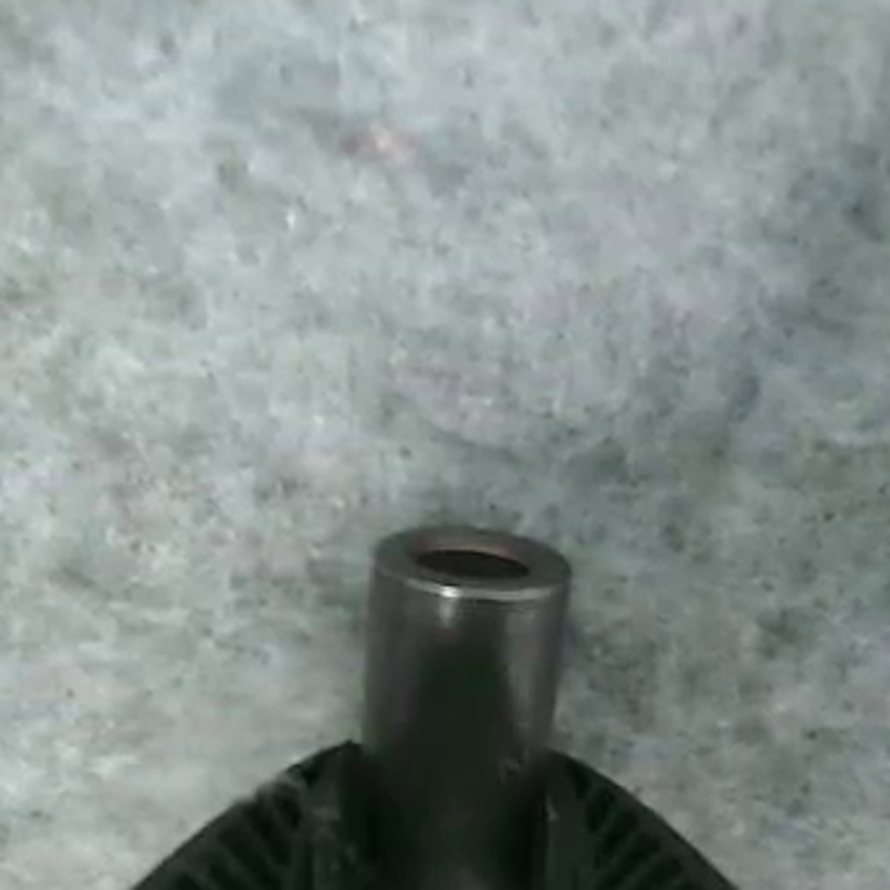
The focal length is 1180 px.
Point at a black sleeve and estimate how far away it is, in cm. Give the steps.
Pixel: (459, 702)
Edge pixels: (363, 718), (551, 730)
Size in the image = √((551 − 363)² + (730 − 718)²) = 188 px
Physical size ≈ 1.8 cm
Depth = focal length × physical size ÷ size in the image = 1180 × 1.8 ÷ 188 = 11.3 cm
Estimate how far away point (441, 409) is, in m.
0.120
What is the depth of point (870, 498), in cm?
12.2
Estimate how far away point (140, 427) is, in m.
0.120
